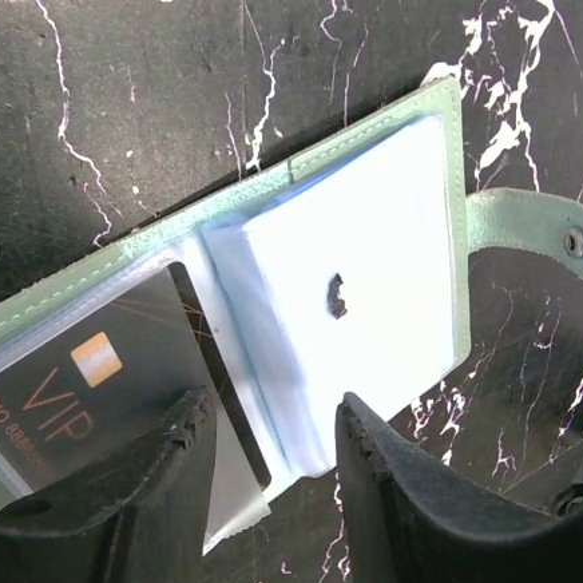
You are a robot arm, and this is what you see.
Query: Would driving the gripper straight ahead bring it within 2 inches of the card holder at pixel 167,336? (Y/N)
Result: Y
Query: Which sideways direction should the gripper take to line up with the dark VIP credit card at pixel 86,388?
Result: left
